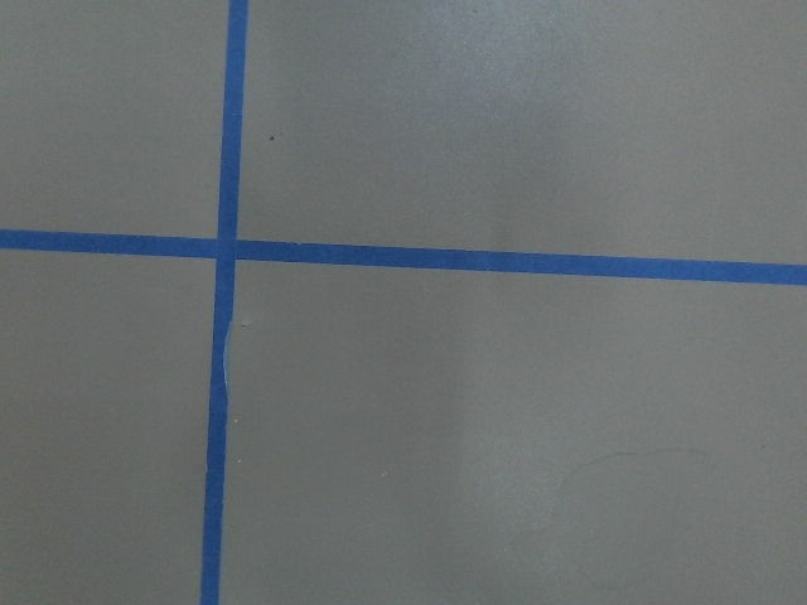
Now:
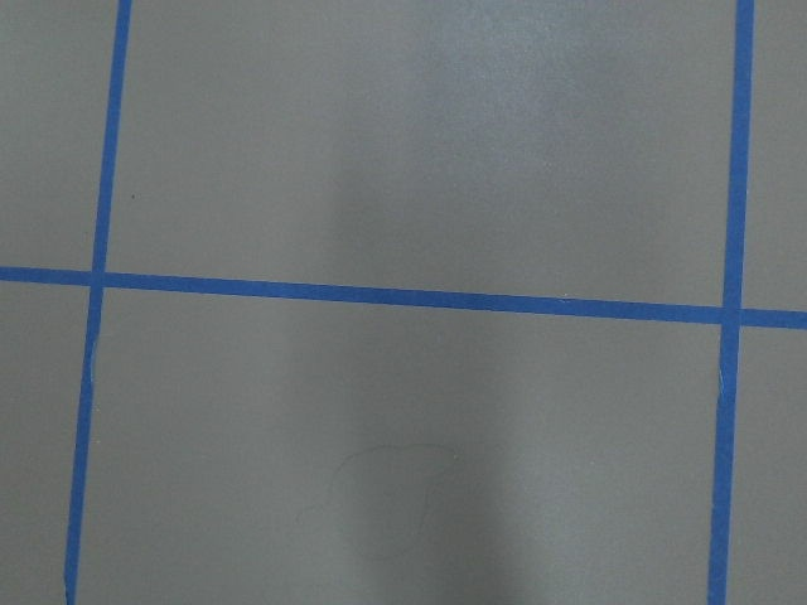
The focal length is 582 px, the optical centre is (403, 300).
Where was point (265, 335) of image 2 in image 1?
[461, 319]
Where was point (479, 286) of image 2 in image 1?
[741, 252]
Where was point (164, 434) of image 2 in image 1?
[329, 447]
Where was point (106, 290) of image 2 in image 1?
[239, 263]
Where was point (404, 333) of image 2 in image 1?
[644, 313]
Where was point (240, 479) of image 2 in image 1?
[433, 500]
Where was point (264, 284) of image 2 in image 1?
[457, 252]
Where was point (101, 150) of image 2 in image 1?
[223, 75]
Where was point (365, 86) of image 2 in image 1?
out of view
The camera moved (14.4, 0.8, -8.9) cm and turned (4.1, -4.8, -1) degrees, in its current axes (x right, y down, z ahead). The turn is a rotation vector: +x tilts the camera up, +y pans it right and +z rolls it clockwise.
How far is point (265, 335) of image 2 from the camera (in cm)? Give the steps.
Match in image 1: (461, 319)
Lens distortion: small
Without the rotation = (461, 319) rotated by (-4.1, 4.8, 1) degrees = (510, 363)
Disparity in x = 510 - 265 = 245 px
Pixels from centre = 510 - 403 = 107 px
Depth = (focal length * move right - pixels from centre * move ahead) / disparity = (582 * 14.4 - 107 * (-8.9)) / 245 = (8380.8 - (-952.3)) / 245 = 9333.1 / 245 = 38.1 cm
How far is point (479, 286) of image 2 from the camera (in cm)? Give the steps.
Match in image 1: (741, 252)
Lens distortion: small
Without the rotation = (741, 252) rotated by (-4.1, 4.8, 1) degrees = (809, 299)
Disparity in x = 809 - 479 = 330 px
Pixels from centre = 809 - 403 = 406 px
Depth = (focal length * move right - pixels from centre * move ahead) / disparity = (582 * 14.4 - 406 * (-8.9)) / 330 = (8380.8 - (-3613.4)) / 330 = 11994.2 / 330 = 36.3 cm
